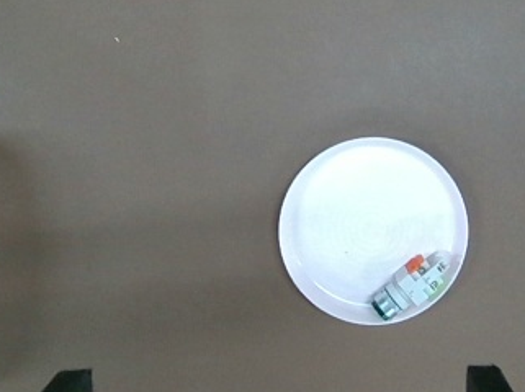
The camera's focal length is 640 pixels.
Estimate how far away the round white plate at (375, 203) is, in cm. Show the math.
Real size ~ 18.4 cm
Opposite edges: (278, 231), (466, 231)
Size in the image = 466 - 278 = 188 px
Distance from the camera = focal length * real size / size in the image = 640 * 18.4 / 188 = 62.6 cm
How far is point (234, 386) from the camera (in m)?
0.642
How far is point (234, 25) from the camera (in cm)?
62.6
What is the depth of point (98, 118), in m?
0.633
